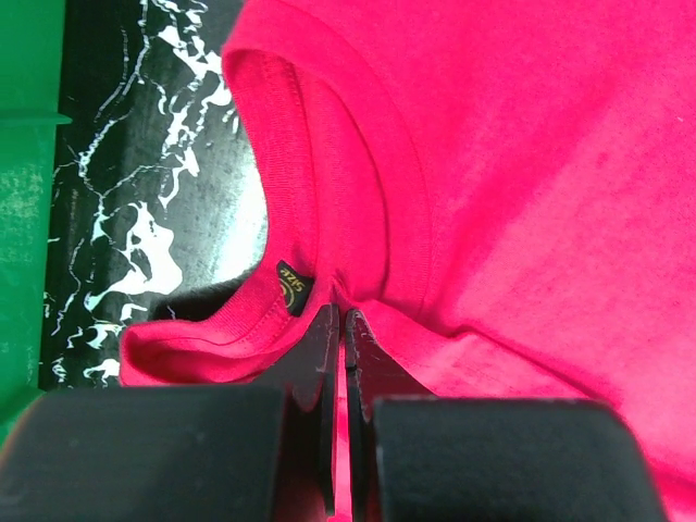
Input: The point at (646, 495) further away than the point at (56, 280)? (Y/N)
Output: N
Input: In this picture, how far from the camera is the point at (327, 224)? (Unit: centimeters) Roughly is fine. Number only.
Output: 14
Input: Is the point at (15, 163) in excess of 30 centimeters from the lens? (Y/N)
Output: N
